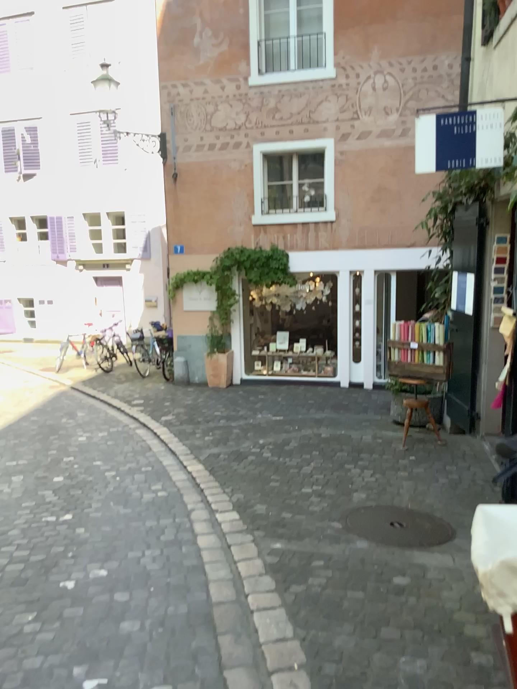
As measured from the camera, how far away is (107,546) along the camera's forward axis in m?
3.49

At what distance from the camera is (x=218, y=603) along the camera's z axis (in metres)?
2.74

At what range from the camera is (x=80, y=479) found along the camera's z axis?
4.89 metres

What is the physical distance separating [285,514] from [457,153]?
284 centimetres

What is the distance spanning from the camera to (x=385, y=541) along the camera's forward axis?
343 cm

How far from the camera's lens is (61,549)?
3.47 m

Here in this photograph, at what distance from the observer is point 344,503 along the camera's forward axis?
13.7 ft

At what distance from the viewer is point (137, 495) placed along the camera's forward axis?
4.46 meters

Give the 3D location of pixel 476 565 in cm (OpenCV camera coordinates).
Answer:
(52, 54, 138)

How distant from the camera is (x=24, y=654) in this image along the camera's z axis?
239cm

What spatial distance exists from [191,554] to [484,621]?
1.61 m

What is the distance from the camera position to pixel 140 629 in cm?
253

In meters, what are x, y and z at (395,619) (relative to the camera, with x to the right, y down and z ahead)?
(0.60, 1.22, 2.51)

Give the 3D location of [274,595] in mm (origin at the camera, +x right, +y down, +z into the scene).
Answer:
(73, 1219, 2762)

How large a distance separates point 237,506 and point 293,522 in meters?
0.54
